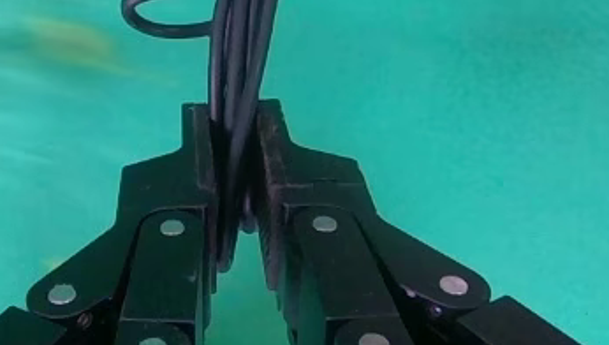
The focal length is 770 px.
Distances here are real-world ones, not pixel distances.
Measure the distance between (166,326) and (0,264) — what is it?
163 mm

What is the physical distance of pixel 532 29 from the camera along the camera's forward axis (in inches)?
12.09

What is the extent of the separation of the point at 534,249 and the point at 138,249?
0.833ft

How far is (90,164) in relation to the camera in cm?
24.1

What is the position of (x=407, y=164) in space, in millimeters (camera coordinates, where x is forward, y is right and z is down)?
(295, 37, -3)

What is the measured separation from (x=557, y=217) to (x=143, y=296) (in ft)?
0.873

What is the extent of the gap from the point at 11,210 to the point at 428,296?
167 millimetres

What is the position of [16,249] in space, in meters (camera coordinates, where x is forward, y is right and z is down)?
(0.236, -0.092, 0.025)

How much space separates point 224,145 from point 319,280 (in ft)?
0.155

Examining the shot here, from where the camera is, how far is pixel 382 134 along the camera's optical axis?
287 millimetres

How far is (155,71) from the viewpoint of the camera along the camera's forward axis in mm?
243

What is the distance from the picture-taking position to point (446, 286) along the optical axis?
0.352 ft

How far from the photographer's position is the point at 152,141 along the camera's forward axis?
248 mm

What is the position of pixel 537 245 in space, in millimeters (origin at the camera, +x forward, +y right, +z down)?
(334, 93, 29)

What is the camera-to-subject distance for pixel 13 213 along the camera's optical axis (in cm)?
23.3

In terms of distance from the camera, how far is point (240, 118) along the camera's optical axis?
143 mm

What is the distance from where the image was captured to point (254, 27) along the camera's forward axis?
13.7cm
